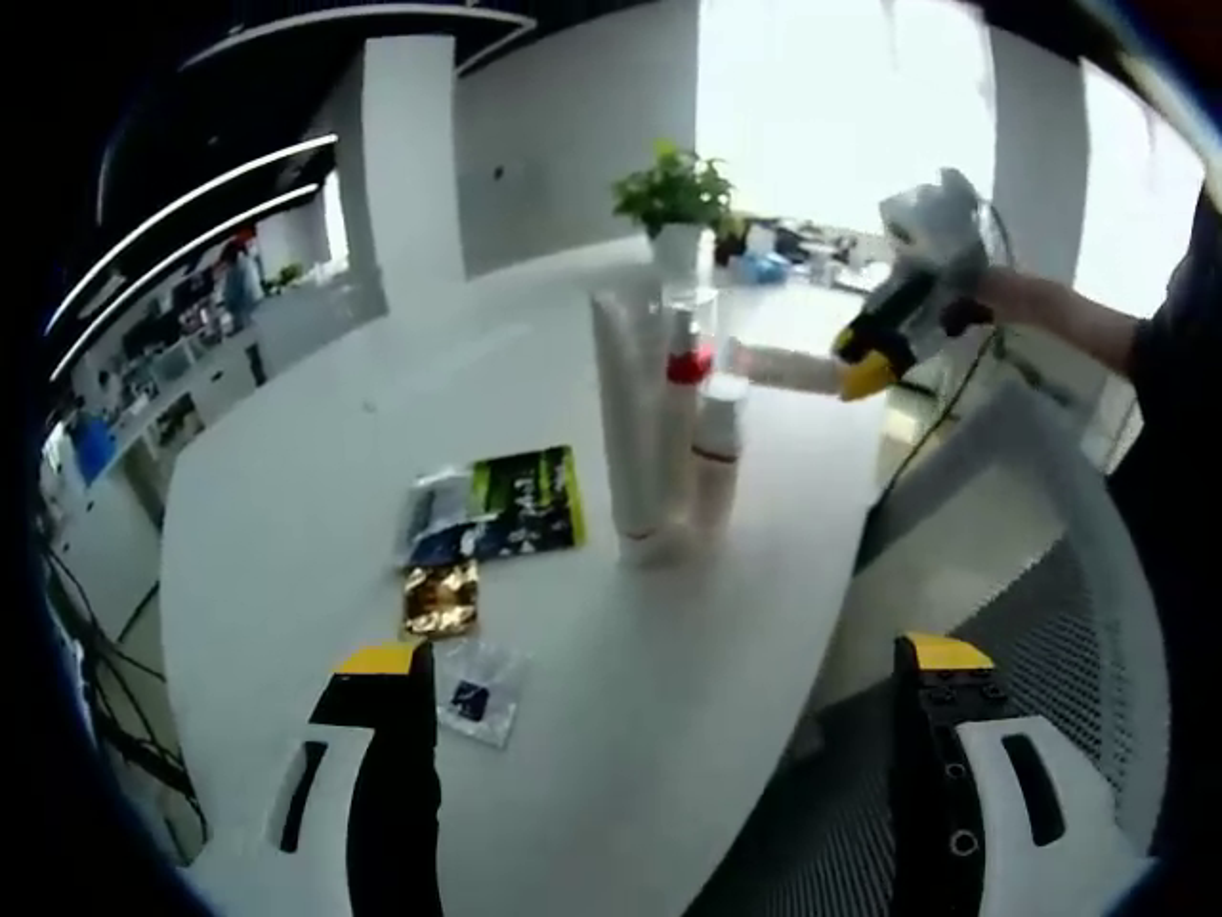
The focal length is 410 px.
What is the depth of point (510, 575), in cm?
26.6
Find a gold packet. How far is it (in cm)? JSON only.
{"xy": [440, 593], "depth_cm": 25.0}
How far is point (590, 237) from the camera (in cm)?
243.7
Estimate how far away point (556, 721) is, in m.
0.189
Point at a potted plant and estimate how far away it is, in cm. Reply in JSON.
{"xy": [676, 199], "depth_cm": 87.5}
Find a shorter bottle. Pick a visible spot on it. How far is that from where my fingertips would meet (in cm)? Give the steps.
Where the fingertips would meet: pixel (641, 626), depth ~ 12.4 cm
Shorter bottle: pixel (718, 419), depth ~ 22.0 cm
Ahead = object depth - fingertip depth = 22.0 - 12.4 = 9.6 cm
Right of the fingertips ~ 4.1 cm
Down from the fingertips ~ -7.8 cm
Straight-line distance = sqrt(ahead**2 + right**2 + down**2) = sqrt(9.6**2 + 4.1**2 + (-7.8)**2) = 13.0 cm
